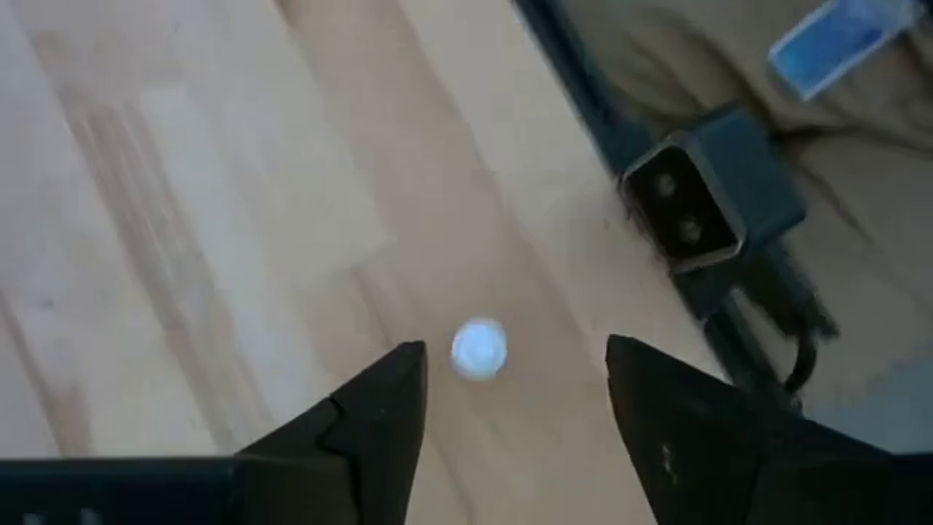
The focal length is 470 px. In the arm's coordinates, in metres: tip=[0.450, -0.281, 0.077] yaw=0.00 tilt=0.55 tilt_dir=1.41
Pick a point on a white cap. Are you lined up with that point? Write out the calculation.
White cap: at (481, 349)
Where the gripper would land: (495, 353)
Offset right in the image ≈ -0.004 m
Offset up in the image ≈ 0.001 m
Image right, in the arm's axes = (cos(yaw), sin(yaw)) = (cos(0.00), sin(0.00)) = (1.000, 0.000)
Image up, in the arm's axes = (-sin(yaw), cos(yaw)) = (0.000, 1.000)
Move = offset right · image right + offset up · image up = -0.004 · (1.000, 0.000) + 0.001 · (0.000, 1.000) = (-0.004, 0.001) m
Goal = tip + move = (0.450, -0.281) + (-0.004, 0.001) = (0.446, -0.280) m
Distance to move = √((-0.004)² + 0.001²) = 0.004 m
Lined up (within 0.02 m)? 0.004 < 0.02, so yes
